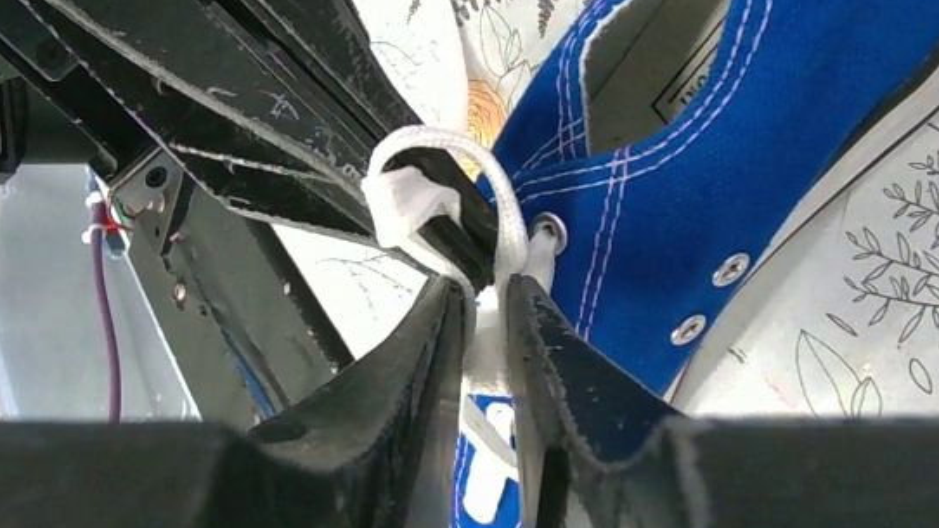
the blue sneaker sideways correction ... right by 5 cm
